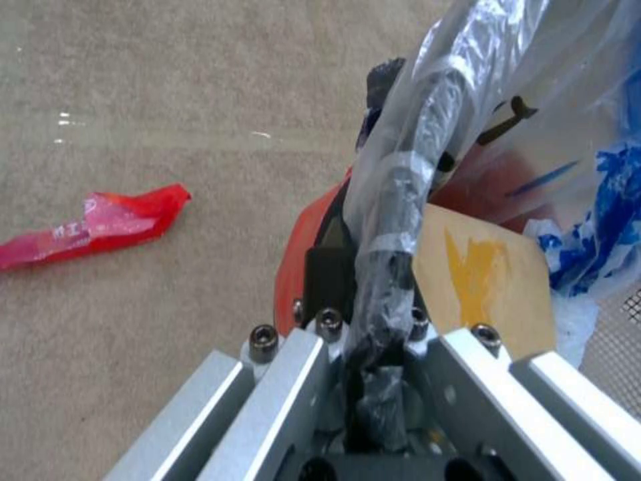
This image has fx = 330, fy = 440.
### Estimate the camera's range to point (458, 258). (Unit: mm) No need to be exact.
185 mm.

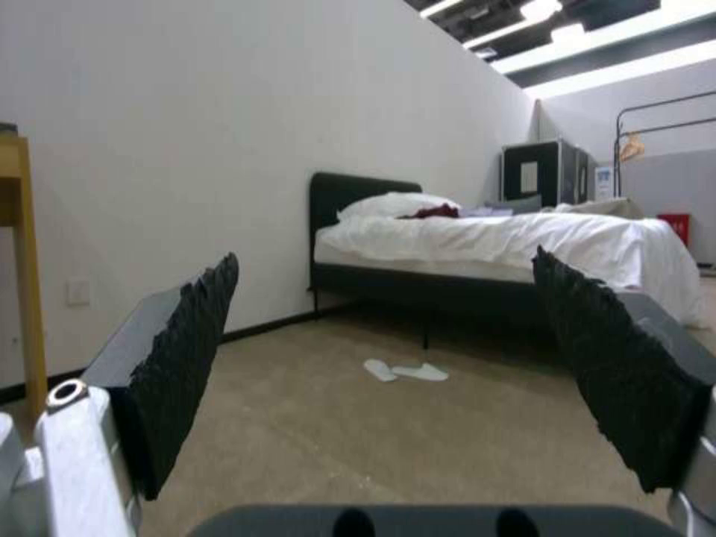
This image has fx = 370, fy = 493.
### Estimate the camera's range to point (491, 134). (Unit: mm) No need to be exact.
4754 mm.

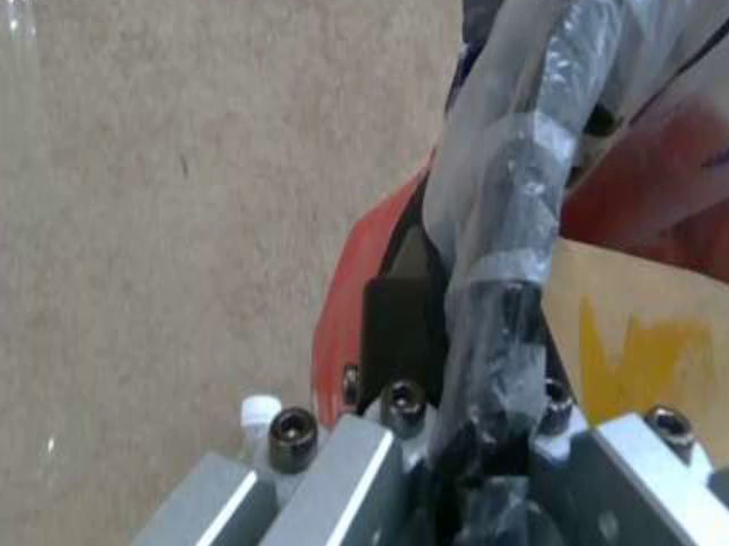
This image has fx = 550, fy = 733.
### Estimate the camera's range to point (246, 297). (Unit: mm) No need to be exact.
489 mm.

